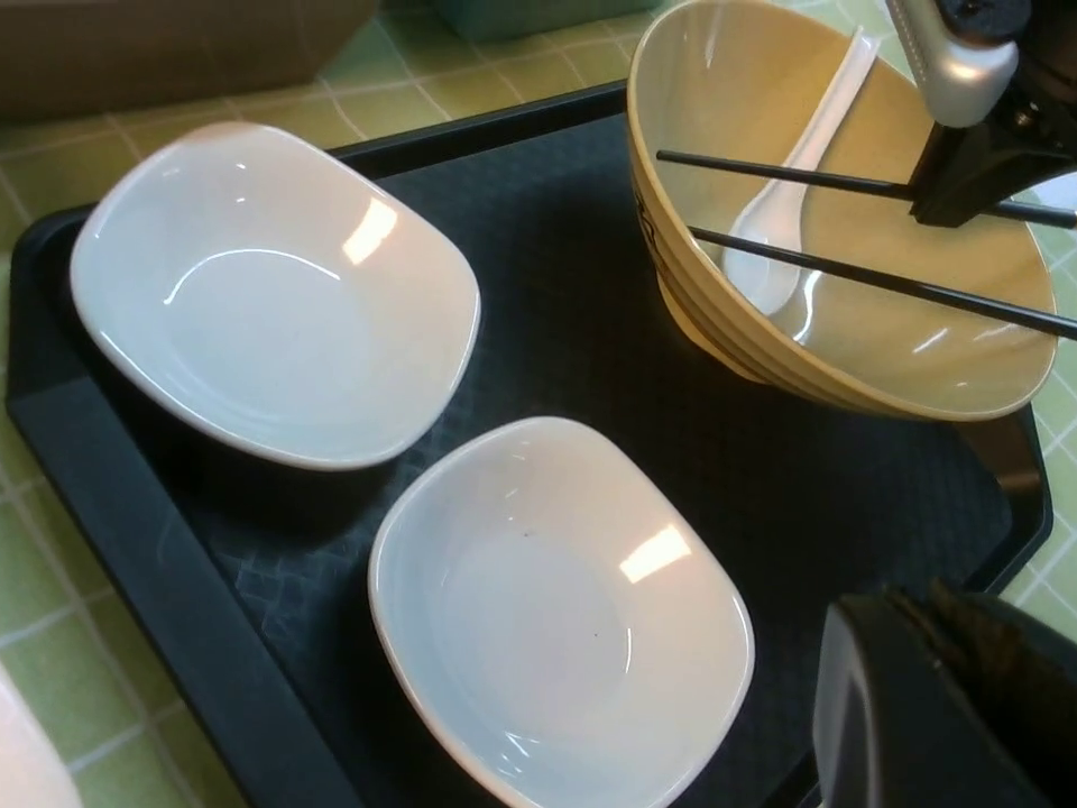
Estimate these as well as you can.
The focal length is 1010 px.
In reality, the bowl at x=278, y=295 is thirteen centimetres wide.
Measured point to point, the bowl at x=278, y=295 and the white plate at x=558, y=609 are fifteen centimetres apart.
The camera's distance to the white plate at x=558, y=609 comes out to thirty-five centimetres.
